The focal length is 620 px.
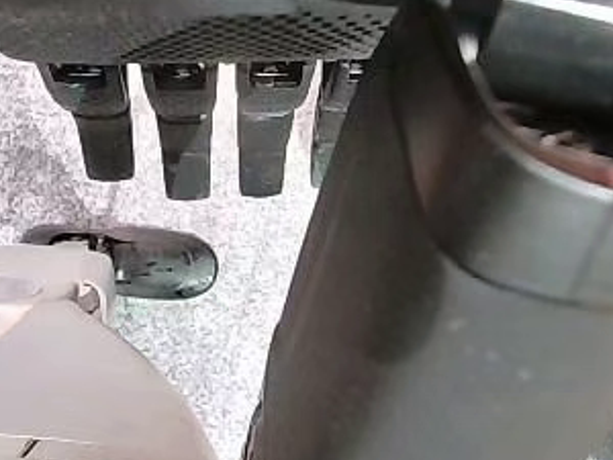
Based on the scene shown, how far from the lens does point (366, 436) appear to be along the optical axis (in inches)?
2.50

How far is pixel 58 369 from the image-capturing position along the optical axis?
18.0 cm

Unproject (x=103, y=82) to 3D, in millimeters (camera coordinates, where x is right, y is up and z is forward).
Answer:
(-45, 32, 133)

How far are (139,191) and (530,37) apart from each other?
0.551 metres

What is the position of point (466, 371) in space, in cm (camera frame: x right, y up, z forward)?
(1.4, -1.3, 5.7)

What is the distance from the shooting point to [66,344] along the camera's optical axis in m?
0.198

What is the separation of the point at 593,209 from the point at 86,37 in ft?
0.240

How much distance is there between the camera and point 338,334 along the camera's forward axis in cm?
6.1

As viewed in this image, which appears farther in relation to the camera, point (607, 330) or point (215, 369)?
point (215, 369)

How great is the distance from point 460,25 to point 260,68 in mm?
80

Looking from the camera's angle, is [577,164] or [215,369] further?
[215,369]

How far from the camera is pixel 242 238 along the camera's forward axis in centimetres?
59.5

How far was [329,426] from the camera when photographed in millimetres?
65

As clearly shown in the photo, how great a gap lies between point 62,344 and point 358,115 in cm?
16.9

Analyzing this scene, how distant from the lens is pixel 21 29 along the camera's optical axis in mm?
85

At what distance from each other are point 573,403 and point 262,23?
0.061 metres

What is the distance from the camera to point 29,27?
84mm

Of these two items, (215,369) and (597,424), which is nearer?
(597,424)

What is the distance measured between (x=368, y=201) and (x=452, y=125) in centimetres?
1.0

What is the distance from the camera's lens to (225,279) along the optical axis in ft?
1.938

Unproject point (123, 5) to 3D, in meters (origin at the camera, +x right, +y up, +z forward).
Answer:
(-0.019, 0.024, 0.065)
